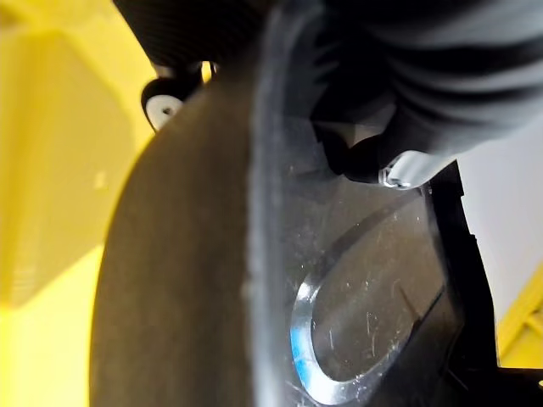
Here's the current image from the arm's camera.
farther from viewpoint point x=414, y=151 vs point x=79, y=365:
Point x=79, y=365.
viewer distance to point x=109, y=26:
115 millimeters.
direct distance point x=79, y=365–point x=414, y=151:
180 millimeters.
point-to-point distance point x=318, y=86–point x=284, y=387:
111 millimeters.
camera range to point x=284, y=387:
99 millimeters.
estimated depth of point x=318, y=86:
84 millimeters.
